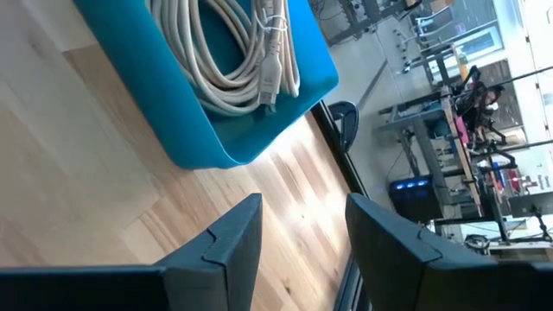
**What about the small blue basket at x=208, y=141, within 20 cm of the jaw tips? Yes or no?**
yes

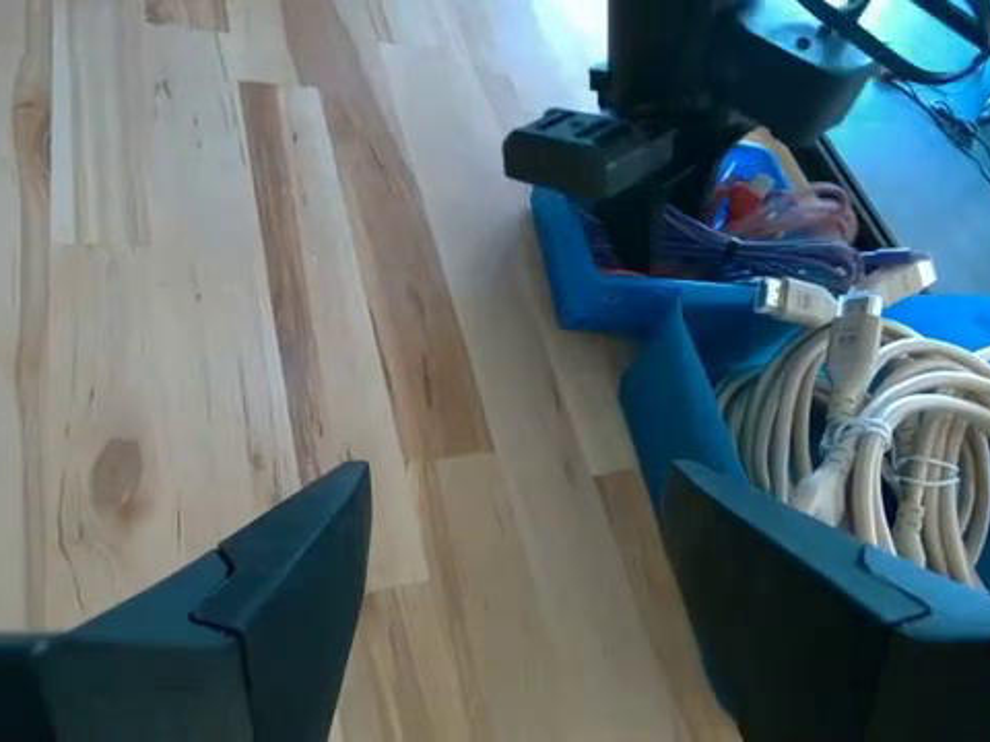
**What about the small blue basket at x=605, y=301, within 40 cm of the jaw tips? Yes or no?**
yes

